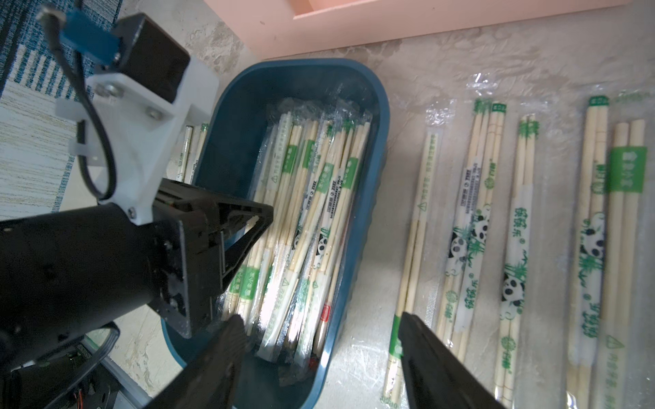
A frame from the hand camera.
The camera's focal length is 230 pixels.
With depth held fixed, what translation aligns the gripper with the dark teal storage box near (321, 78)?
0.3 centimetres left, 8.8 centimetres up.

What's the approach distance from the fingertips to the dark teal storage box?
About 14.8 centimetres.

